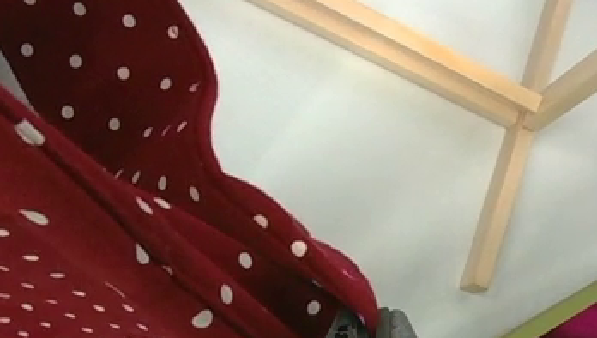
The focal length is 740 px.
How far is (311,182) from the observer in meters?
0.509

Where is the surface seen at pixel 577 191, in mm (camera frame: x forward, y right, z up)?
(554, 215, -17)

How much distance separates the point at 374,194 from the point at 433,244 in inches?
2.14

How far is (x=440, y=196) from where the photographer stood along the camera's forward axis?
0.528 metres

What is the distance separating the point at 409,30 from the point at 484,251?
0.543 feet

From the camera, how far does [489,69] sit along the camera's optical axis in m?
0.516

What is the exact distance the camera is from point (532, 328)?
329 mm

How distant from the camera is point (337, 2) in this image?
1.744ft

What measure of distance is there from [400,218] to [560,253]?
0.421 ft

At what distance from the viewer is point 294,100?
525 millimetres

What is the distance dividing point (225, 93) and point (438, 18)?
177 millimetres

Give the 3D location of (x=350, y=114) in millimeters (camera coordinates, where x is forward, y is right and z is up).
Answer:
(531, 38, 38)

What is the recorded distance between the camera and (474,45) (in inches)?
22.46

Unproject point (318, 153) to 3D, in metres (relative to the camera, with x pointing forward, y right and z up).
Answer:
(0.517, 0.015, 0.010)

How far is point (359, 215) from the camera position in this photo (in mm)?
510

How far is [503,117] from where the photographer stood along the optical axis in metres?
0.541
